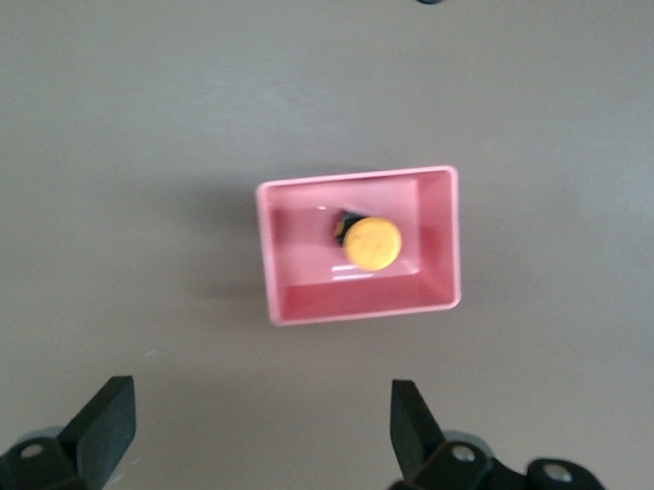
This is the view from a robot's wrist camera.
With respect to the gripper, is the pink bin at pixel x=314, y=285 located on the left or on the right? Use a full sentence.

With the gripper as reference, the pink bin at pixel x=314, y=285 sits to the right.

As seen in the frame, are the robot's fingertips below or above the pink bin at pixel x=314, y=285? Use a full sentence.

The robot's fingertips appear below the pink bin at pixel x=314, y=285 in the frame.

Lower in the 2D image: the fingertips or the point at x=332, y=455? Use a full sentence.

In the 2D image, the point at x=332, y=455 appears lower than the fingertips.

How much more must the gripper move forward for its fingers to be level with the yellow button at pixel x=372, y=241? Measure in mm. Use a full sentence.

Only counting the approach direction, the yellow button at pixel x=372, y=241 is forward of the fingertip plane by 151mm.

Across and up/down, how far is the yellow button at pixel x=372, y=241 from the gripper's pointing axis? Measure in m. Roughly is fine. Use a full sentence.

To line the gripper up with the yellow button at pixel x=372, y=241 in its own frame, it should move 0.07m right and 0.04m up.

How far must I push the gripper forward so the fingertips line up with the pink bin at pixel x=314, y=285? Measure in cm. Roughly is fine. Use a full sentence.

Moving straight along its axis, the tool tip reaches the level of the pink bin at pixel x=314, y=285 after 23cm.

